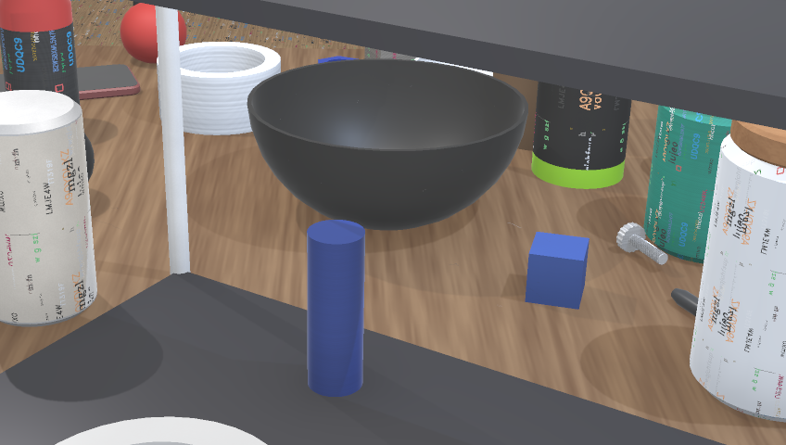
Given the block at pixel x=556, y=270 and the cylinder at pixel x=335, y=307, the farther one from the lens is the block.
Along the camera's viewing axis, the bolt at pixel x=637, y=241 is seventy-nine centimetres out.
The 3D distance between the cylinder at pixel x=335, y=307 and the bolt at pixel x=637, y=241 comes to twenty-seven centimetres.
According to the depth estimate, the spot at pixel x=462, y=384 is sixty-four centimetres from the camera.
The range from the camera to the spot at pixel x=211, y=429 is fifty-two centimetres.
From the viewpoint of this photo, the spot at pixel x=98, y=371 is sixty-five centimetres away.
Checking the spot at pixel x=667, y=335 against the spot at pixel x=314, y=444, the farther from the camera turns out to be the spot at pixel x=667, y=335.
